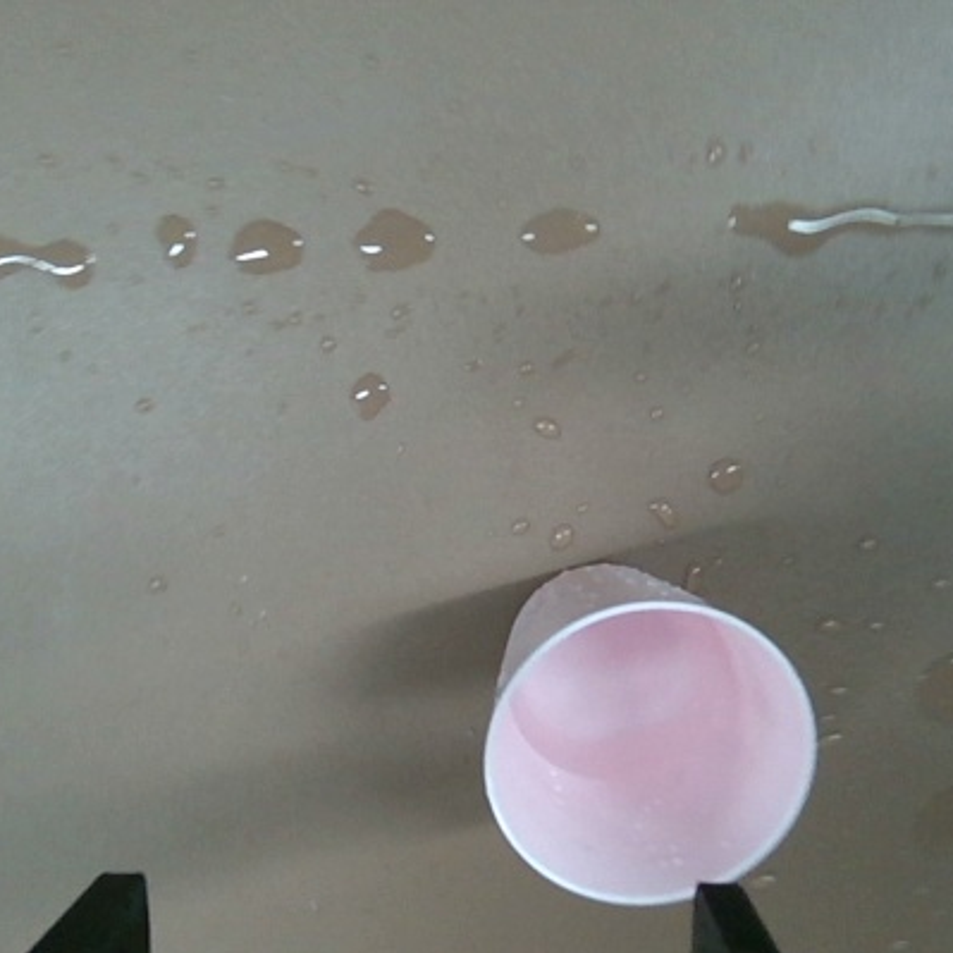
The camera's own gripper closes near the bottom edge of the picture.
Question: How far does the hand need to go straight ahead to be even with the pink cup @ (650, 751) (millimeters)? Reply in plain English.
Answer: To be level with the pink cup @ (650, 751), the gripper must still advance 123 millimeters.

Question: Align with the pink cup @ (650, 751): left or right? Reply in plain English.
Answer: Relative to the gripper, the pink cup @ (650, 751) is on the right.

